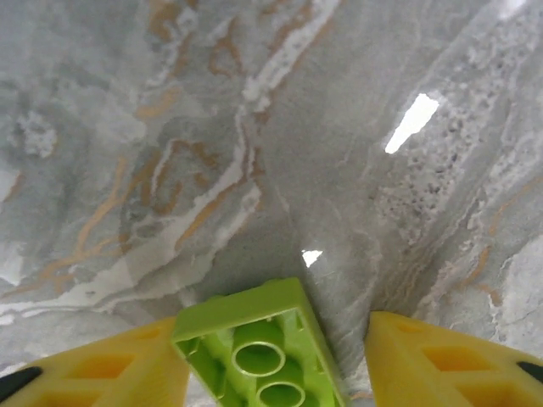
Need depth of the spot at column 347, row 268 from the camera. The depth is 8.3 cm.
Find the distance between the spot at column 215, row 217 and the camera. About 7.6 cm from the camera.
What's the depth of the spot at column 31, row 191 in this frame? Its depth is about 7.2 cm.
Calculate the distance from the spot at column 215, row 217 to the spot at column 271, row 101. It comes to 2.9 cm.
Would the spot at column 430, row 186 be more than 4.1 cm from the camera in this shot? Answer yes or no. Yes
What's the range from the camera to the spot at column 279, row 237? Somewhere near 7.8 cm.
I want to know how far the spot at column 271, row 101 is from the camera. Close to 6.4 cm.
